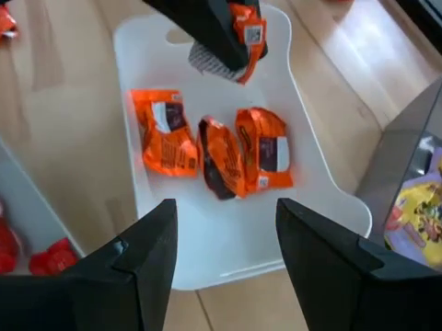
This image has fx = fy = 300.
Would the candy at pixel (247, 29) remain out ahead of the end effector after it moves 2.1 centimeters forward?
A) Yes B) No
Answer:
A
